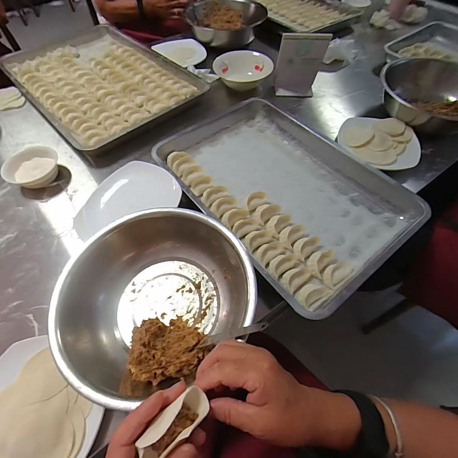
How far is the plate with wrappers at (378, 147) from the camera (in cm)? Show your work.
Edges: (337, 142), (420, 143)
Real size: about 19.8 cm
Apparent size = sqrt((420 - 337)^2 + (143 - 142)^2) = 83 px
Focal length: about 260 px
Distance = focal length * real size / apparent size = 260 * 19.8 / 83 = 62.0 cm
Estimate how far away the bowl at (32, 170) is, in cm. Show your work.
Edges: (0, 170), (58, 170)
Real size: about 13.0 cm
Apparent size = 58 - 0 = 58 px
Distance = focal length * real size / apparent size = 260 * 13.0 / 58 = 58.3 cm
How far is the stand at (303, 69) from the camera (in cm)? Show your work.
Edges: (303, 33), (303, 97)
Real size: about 17.2 cm
Apparent size = 97 - 33 = 64 px
Distance = focal length * real size / apparent size = 260 * 17.2 / 64 = 69.9 cm
